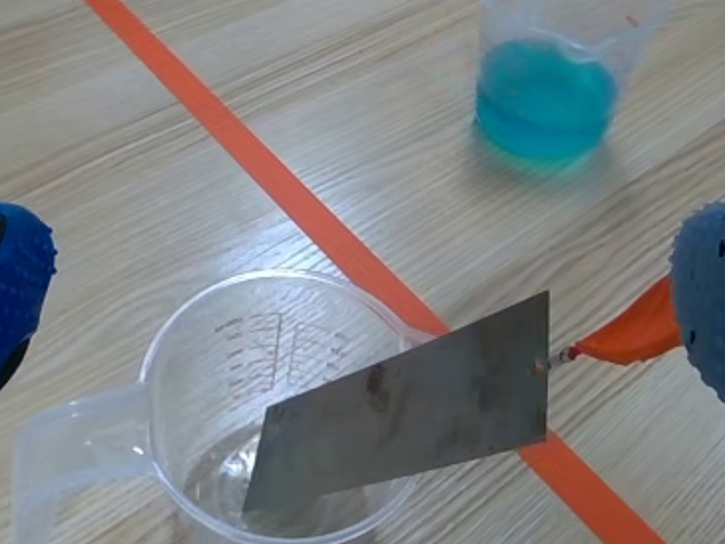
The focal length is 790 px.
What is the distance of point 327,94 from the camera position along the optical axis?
468mm

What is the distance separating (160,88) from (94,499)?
0.818ft

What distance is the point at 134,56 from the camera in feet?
1.550

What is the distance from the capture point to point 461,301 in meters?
0.385

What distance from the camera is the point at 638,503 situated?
1.100 feet

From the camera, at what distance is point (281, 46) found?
493 millimetres

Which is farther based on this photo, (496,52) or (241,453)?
(496,52)

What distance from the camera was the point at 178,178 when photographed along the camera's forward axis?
1.360 feet

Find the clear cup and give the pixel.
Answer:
(180,349)

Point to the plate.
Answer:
[405,409]

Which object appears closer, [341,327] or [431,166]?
[341,327]

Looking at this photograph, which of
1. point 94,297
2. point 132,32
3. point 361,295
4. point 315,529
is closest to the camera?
point 361,295

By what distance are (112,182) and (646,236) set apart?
0.933ft

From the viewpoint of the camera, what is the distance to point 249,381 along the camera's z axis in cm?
30.7

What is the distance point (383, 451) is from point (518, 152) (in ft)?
0.816

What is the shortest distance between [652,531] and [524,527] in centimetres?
5.1

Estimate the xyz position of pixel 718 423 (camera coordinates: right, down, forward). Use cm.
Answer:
(15.5, 6.6, 36.1)

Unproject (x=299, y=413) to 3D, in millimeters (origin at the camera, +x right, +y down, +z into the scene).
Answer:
(-23, 50, 282)

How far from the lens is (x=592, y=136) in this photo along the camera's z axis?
0.439m
